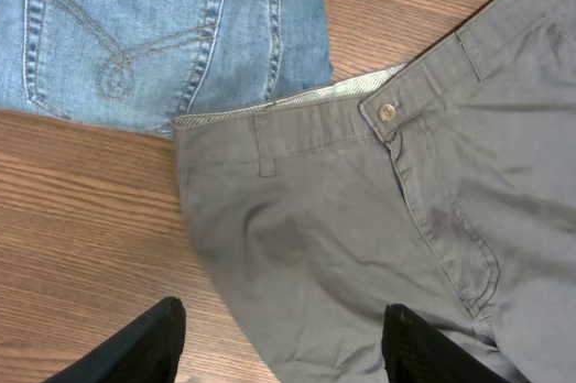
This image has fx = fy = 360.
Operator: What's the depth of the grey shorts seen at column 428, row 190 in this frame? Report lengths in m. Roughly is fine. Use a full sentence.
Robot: Along the camera's viewing axis, the grey shorts are 0.33 m out.
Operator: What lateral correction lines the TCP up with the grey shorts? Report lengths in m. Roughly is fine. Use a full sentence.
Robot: Measured left/right from the fingertips, the grey shorts sit 0.13 m right.
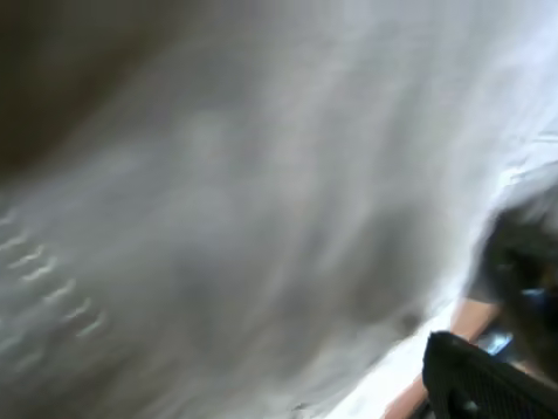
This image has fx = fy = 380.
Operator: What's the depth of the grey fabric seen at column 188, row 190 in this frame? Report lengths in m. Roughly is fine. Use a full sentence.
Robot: Along the camera's viewing axis, the grey fabric is 0.09 m out.
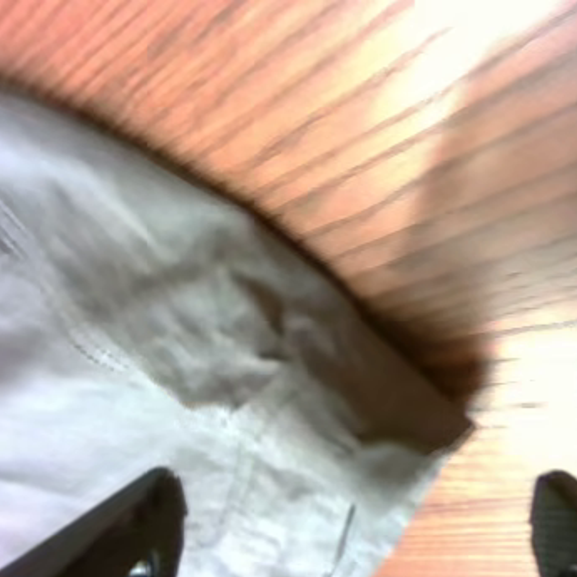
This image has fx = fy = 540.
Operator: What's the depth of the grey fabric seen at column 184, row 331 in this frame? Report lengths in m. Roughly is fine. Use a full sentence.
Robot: Along the camera's viewing axis, the grey fabric seen at column 184, row 331 is 0.18 m out.
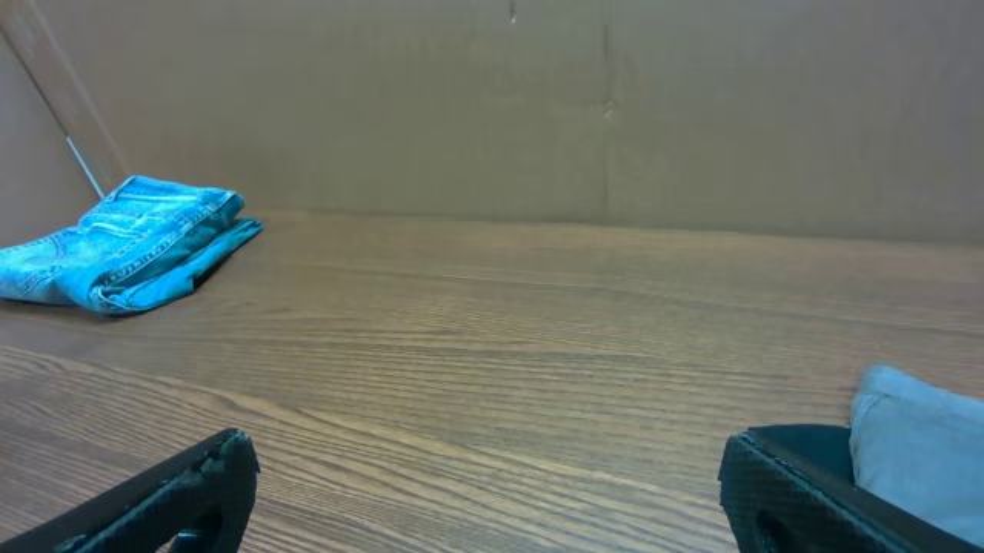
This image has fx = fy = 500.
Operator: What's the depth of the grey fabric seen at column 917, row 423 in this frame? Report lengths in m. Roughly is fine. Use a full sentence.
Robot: Along the camera's viewing axis, the grey fabric is 0.27 m out.
